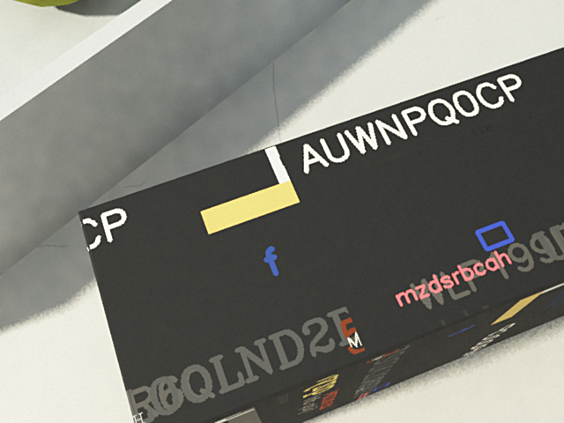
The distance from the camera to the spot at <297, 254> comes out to 0.155 m.
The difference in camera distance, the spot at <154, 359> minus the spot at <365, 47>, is -0.154 m.
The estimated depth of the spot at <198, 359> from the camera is 0.144 m.
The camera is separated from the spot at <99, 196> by 0.266 m.
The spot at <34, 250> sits 0.256 m from the camera.
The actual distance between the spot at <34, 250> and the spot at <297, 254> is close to 0.149 m.
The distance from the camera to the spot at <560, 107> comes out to 0.172 m.
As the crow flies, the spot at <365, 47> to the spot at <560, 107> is 0.142 m.
